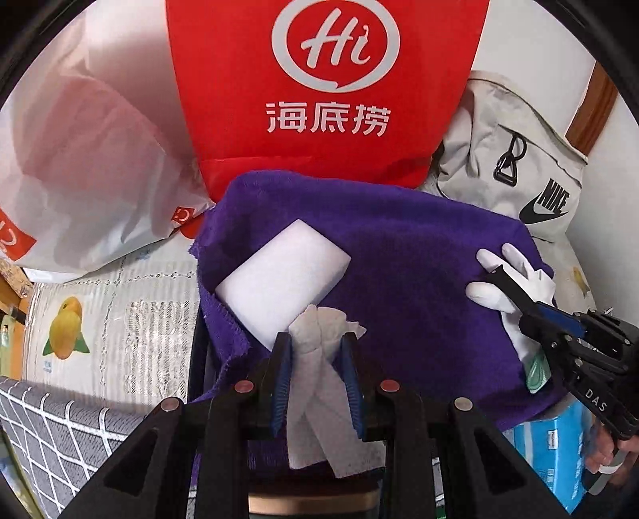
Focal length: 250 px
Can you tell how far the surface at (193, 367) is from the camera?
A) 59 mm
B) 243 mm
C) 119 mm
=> C)
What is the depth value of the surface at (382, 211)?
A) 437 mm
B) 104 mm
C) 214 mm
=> C)
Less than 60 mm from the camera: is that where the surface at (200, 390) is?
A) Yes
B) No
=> B)
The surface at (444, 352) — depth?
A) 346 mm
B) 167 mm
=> B)
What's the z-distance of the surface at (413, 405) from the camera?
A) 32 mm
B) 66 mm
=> B)
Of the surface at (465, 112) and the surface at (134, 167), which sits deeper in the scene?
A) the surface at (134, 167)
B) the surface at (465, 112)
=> B)
